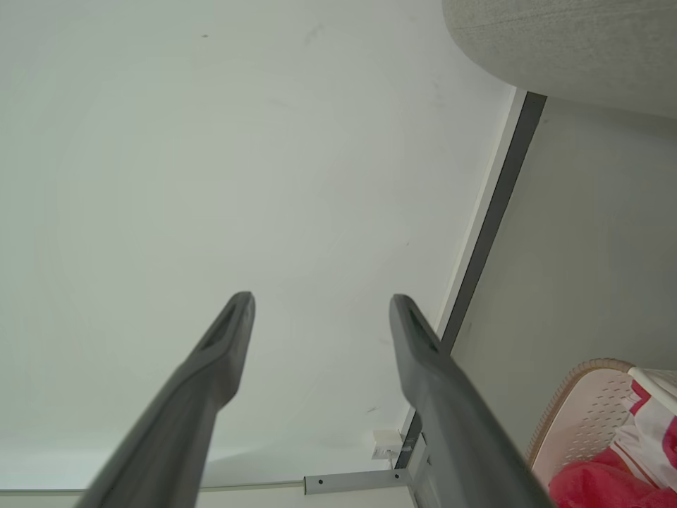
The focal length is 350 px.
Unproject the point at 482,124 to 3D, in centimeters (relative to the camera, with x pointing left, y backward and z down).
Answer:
(-26.2, -65.6, -23.8)

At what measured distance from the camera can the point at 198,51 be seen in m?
0.535

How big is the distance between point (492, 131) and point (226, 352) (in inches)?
27.93

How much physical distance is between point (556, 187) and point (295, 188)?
468 millimetres

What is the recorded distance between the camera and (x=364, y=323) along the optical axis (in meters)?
0.836

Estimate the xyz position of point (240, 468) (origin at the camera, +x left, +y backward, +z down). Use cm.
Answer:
(32.4, -105.1, 70.5)

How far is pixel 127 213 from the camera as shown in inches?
24.74

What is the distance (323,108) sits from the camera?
0.602 meters

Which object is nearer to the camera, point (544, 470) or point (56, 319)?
point (544, 470)

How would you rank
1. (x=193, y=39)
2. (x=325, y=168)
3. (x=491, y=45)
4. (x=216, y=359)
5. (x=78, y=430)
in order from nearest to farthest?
(x=216, y=359) < (x=491, y=45) < (x=193, y=39) < (x=325, y=168) < (x=78, y=430)

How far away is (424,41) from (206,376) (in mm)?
647

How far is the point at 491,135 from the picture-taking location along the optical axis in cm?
66.7

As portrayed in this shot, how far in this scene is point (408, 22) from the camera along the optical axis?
1.848 feet

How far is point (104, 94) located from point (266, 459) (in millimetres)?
1058

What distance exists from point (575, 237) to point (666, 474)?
37.4 centimetres

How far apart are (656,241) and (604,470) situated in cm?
29.8

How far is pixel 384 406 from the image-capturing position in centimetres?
99.5

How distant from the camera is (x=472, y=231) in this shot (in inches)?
29.41

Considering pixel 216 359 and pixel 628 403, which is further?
pixel 628 403

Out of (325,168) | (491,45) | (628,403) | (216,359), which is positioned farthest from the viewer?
(325,168)

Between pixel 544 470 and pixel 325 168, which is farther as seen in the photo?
pixel 325 168

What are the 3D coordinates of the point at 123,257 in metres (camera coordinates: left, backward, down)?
(0.433, -0.664, 0.006)

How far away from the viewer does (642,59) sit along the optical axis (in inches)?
7.47
